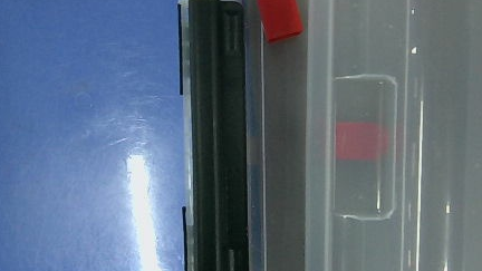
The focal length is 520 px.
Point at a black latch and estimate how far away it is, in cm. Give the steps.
Location: (217, 47)
Endpoints: (192, 151), (245, 150)
Span in pixels = sqrt((245 - 192)**2 + (151 - 150)**2) = 53 px
Physical span ~ 3.2 cm
Distance from the camera = focal length * physical span / span in pixels = 520 * 3.2 / 53 = 31.4 cm
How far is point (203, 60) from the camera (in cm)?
29.7
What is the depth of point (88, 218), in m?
0.47
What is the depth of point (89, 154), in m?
0.47
